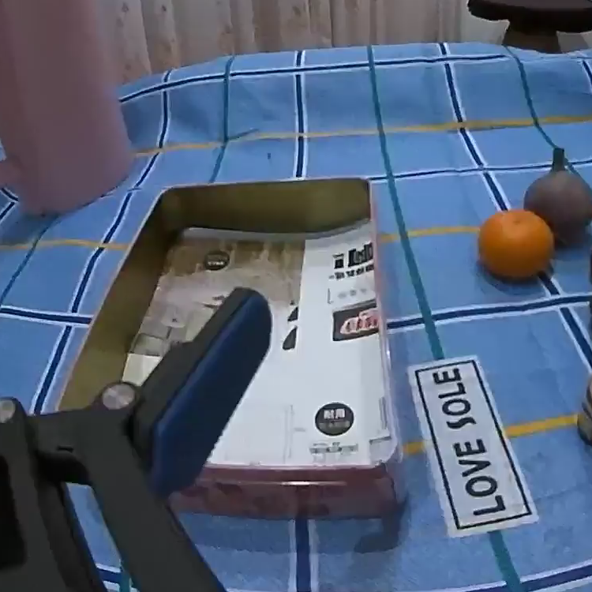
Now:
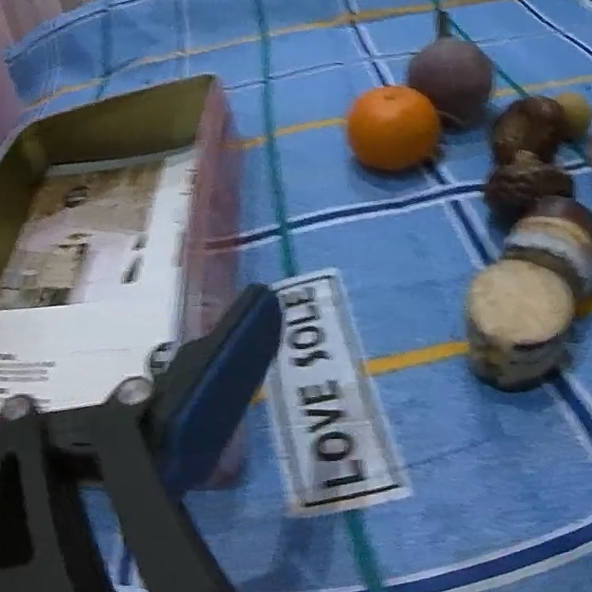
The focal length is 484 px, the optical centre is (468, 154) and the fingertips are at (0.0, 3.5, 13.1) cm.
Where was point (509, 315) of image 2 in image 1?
out of view
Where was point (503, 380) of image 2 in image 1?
out of view
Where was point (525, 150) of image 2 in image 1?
out of view
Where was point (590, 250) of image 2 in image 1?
out of view
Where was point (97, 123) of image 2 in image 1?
[244, 200]
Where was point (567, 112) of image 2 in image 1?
out of view
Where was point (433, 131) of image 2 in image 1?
[549, 250]
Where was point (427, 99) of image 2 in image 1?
[546, 224]
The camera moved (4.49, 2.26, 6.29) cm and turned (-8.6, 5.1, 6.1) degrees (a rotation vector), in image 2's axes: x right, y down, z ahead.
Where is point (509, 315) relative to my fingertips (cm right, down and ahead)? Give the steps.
In image 1: out of view, so can't triangulate
Estimated depth ≈ 13.9 cm
Right of the camera ≈ 1.2 cm
Down from the camera ≈ 4.8 cm
Offset = (right, down, depth) − fingertips = (1.2, 4.8, 13.9) − (0.0, 3.5, 13.1) = (1.2, 1.3, 0.8) cm
Would the fingertips close on that exact spot? maybe
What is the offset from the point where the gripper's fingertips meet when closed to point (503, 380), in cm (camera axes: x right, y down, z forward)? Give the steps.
In image 1: out of view, so can't triangulate
Estimated depth ≈ 14.1 cm
Right of the camera ≈ 1.1 cm
Down from the camera ≈ 7.1 cm
Offset = (right, down, depth) − fingertips = (1.1, 7.1, 14.1) − (0.0, 3.5, 13.1) = (1.1, 3.6, 1.0) cm
Would the fingertips close on that exact spot? no
